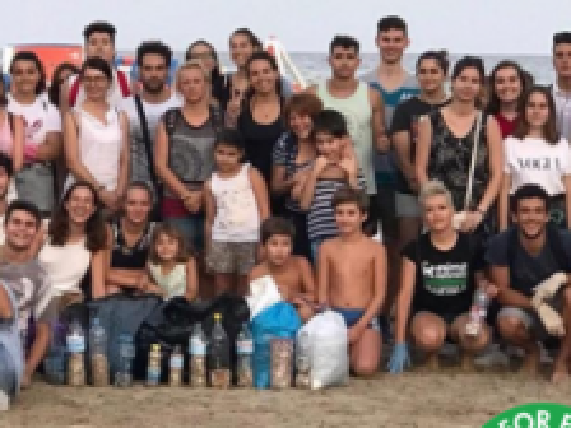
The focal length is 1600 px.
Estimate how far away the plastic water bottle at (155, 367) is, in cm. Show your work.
Endpoints: (156, 343), (153, 386)
Actual span ~ 22.2 cm
Span in pixels = sqrt((156 - 153)**2 + (386 - 343)**2) = 43 px
Depth = focal length * actual span / span in pixels = 1600 * 22.2 / 43 = 826.0 cm
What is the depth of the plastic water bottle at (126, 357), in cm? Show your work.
Endpoints: (128, 333), (123, 387)
Actual span ~ 27.8 cm
Span in pixels = sqrt((128 - 123)**2 + (387 - 333)**2) = 54 px
Depth = focal length * actual span / span in pixels = 1600 * 27.8 / 54 = 823.7 cm
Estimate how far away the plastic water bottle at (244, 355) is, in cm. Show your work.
Endpoints: (244, 323), (244, 387)
Actual span ~ 33.0 cm
Span in pixels = 387 - 323 = 64 px
Depth = focal length * actual span / span in pixels = 1600 * 33.0 / 64 = 825.0 cm
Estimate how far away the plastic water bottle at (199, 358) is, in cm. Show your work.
Endpoints: (198, 323), (198, 387)
Actual span ~ 33.2 cm
Span in pixels = 387 - 323 = 64 px
Depth = focal length * actual span / span in pixels = 1600 * 33.2 / 64 = 830.0 cm
